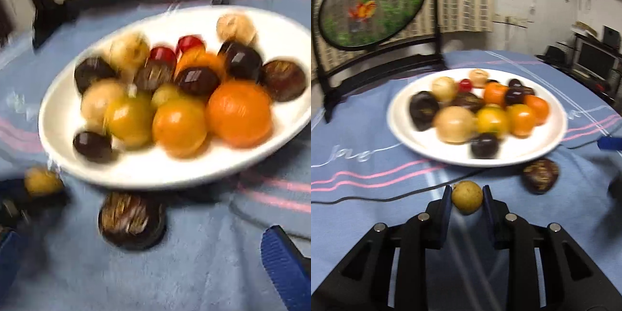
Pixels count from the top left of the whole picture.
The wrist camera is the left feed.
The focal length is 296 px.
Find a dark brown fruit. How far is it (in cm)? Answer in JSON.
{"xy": [132, 220], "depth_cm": 17.0}
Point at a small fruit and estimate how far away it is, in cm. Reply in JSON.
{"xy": [43, 182], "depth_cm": 21.1}
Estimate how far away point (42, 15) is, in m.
0.518
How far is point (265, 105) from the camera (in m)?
0.176
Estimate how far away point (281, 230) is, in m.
0.101
